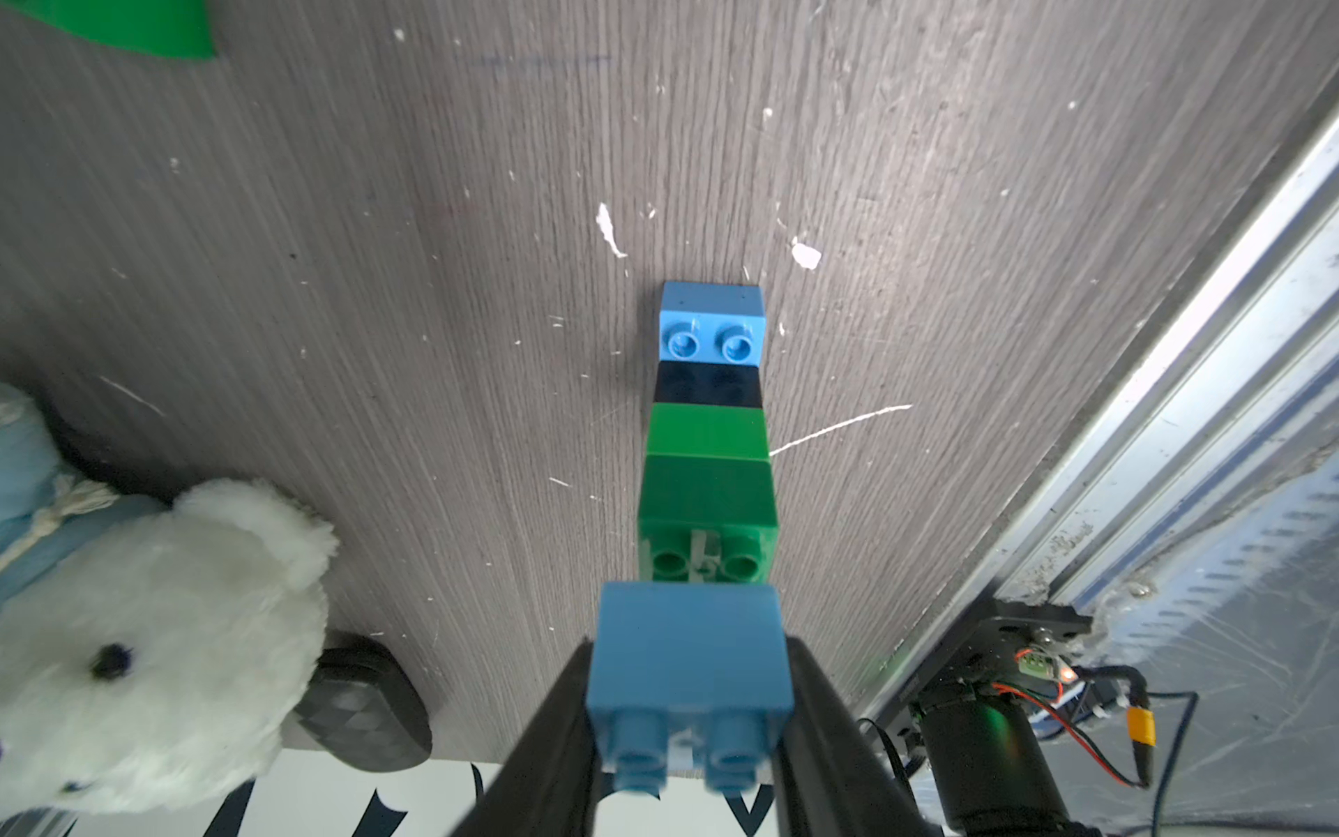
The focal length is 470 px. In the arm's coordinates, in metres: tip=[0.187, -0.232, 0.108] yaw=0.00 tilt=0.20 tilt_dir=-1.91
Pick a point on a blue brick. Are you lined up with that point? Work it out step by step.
Blue brick: pixel (686, 681)
Where the gripper would land: (681, 667)
Offset right in the picture ≈ 0.002 m
Offset up in the picture ≈ 0.023 m, ignoring height (the point only appears below the landing spot because of the viewpoint)
Picture right, in the arm's axes = (cos(yaw), sin(yaw)) = (cos(0.00), sin(0.00)) = (1.000, 0.000)
Picture up, in the arm's axes = (-sin(yaw), cos(yaw)) = (0.000, 1.000)
Move = offset right × picture right + offset up × picture up = 0.002 × (1.000, 0.000) + 0.023 × (0.000, 1.000) = (0.002, 0.023) m
New position = tip + move = (0.187, -0.232) + (0.002, 0.023) = (0.189, -0.209) m
Distance to move = √(0.002² + 0.023²) = 0.023 m
Lined up (within 0.02 m)? 0.023 ≥ 0.02, so no
